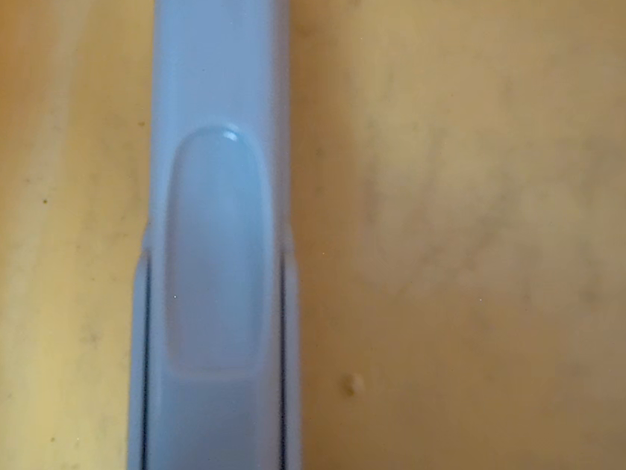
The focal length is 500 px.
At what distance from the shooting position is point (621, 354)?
3.77 inches

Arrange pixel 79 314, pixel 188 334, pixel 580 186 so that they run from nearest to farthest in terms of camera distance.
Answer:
1. pixel 188 334
2. pixel 580 186
3. pixel 79 314

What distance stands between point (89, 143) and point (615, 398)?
128mm

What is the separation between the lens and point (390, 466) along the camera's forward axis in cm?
10.2

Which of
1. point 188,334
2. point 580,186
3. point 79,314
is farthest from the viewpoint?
point 79,314

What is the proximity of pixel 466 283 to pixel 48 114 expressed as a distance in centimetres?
11.8

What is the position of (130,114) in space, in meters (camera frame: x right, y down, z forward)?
(-0.049, -0.030, 0.129)

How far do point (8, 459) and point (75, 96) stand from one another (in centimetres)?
9.6

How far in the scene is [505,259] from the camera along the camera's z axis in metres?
0.102

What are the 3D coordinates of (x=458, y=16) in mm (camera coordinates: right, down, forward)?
(29, -42, 111)

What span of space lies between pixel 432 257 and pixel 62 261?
0.310ft

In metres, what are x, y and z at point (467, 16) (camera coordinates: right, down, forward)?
(0.030, -0.041, 0.111)

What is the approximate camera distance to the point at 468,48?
0.110 metres

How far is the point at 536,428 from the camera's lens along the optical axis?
97mm

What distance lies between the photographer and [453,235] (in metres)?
0.105

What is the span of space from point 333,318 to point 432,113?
4.5 centimetres

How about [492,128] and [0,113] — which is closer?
[492,128]

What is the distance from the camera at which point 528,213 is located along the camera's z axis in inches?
4.04

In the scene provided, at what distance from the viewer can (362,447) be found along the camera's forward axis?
0.103 m

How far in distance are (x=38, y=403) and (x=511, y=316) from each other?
0.117m

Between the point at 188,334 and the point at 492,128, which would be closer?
the point at 188,334

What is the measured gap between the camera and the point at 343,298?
109 millimetres
